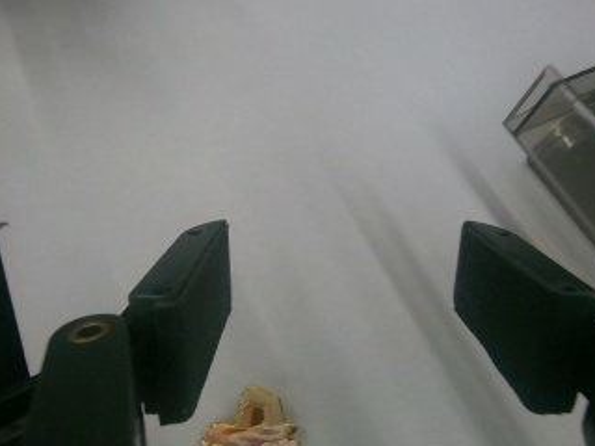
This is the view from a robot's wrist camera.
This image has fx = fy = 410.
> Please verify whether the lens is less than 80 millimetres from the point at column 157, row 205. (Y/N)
N
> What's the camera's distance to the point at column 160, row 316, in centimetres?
6.6
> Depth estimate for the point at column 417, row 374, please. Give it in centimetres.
17.8
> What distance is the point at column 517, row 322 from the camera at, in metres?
0.076
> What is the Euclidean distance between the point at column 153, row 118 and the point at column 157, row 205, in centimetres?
5.6
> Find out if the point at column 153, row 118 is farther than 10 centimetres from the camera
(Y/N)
Y
